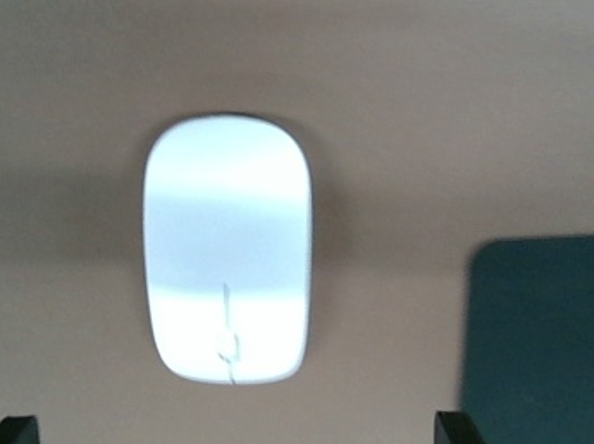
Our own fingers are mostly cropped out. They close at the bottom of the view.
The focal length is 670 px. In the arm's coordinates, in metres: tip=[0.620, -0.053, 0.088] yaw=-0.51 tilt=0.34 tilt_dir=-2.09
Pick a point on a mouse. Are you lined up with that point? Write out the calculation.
Mouse: at (228, 279)
Where the gripper would land: (253, 247)
Gap right in the picture ≈ -0.010 m
Gap up in the picture ≈ -0.013 m
Picture right, in the arm's axes = (cos(yaw), sin(yaw)) = (cos(-0.51), sin(-0.51)) = (0.873, -0.488)
Picture up, in the arm's axes = (-sin(yaw), cos(yaw)) = (0.488, 0.873)
Move = gap right * picture right + gap up * picture up = -0.010 * (0.873, -0.488) + (-0.013) * (0.488, 0.873) = (-0.015, -0.006) m
Goal = tip + move = (0.620, -0.053) + (-0.015, -0.006) = (0.605, -0.059) m
Distance to move = sqrt((-0.015)^2 + (-0.006)^2) = 0.016 m
Lined up (within 0.02 m)? 0.016 < 0.02, so yes
